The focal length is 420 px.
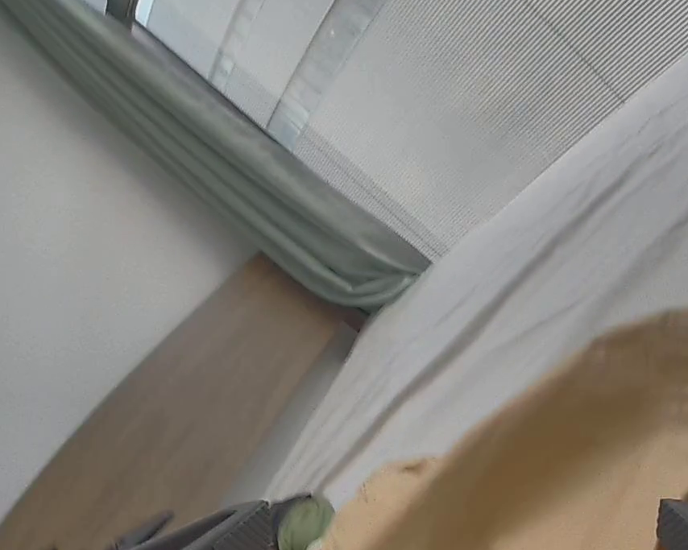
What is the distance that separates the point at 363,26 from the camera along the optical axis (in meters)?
1.142

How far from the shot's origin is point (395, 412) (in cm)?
63.8

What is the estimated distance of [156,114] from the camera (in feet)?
4.719

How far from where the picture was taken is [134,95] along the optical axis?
4.744ft

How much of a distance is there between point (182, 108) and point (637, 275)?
1.457 m

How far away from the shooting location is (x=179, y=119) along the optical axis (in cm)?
141.6

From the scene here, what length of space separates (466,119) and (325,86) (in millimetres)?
475

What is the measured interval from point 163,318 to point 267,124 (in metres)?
0.746

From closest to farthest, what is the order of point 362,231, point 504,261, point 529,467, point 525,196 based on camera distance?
1. point 529,467
2. point 504,261
3. point 525,196
4. point 362,231

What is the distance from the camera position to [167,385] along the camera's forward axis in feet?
3.768

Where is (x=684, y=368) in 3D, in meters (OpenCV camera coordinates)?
(0.146, 0.041, 0.140)

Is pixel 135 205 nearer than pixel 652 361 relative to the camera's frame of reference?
No

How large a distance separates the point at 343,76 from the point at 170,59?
2.477 ft

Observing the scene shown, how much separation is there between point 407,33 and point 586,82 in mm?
513

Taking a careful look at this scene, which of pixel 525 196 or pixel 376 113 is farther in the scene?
pixel 376 113

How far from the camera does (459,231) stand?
1.330 metres

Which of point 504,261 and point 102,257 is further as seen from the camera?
point 102,257

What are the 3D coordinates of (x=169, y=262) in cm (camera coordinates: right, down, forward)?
(-57.4, -4.4, 138.2)

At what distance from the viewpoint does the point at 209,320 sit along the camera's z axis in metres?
1.318

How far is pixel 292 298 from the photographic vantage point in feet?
4.879

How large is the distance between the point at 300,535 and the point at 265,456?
67.8 centimetres

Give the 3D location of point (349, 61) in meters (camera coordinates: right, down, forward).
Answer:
(-0.008, -0.647, 1.223)

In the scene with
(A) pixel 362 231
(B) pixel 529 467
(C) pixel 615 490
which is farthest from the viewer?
(A) pixel 362 231
